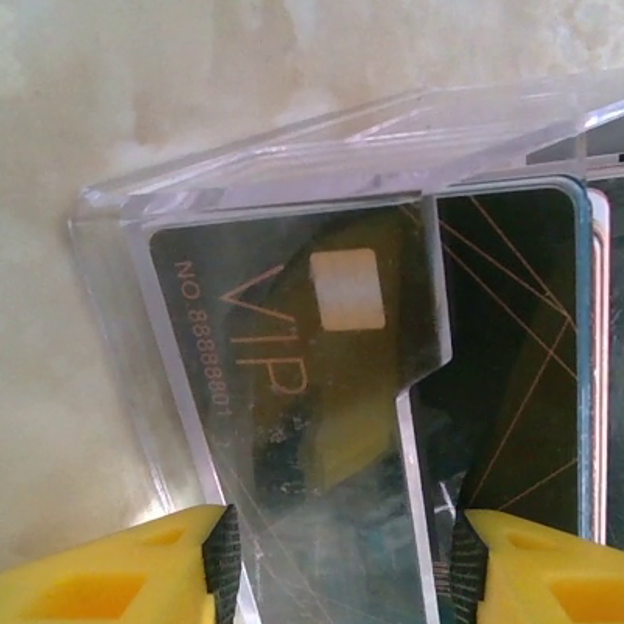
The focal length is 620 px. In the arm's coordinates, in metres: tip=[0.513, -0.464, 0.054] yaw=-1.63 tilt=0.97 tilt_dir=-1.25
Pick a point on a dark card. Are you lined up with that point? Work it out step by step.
Dark card: at (322, 340)
Going straight down, the gripper lands at: (346, 536)
Gap right in the image ≈ -0.012 m
Gap up in the image ≈ 0.033 m
Image right, in the arm's axes = (cos(yaw), sin(yaw)) = (cos(-1.63), sin(-1.63)) = (-0.059, -0.998)
Image up, in the arm's axes = (-sin(yaw), cos(yaw)) = (0.998, -0.059)
Move = gap right × image right + gap up × image up = -0.012 × (-0.059, -0.998) + 0.033 × (0.998, -0.059) = (0.034, 0.010) m
Goal = tip + move = (0.513, -0.464) + (0.034, 0.010) = (0.547, -0.454) m
Distance to move = √(0.034² + 0.010²) = 0.035 m
Lined up (within 0.02 m)? 0.035 ≥ 0.02, so no
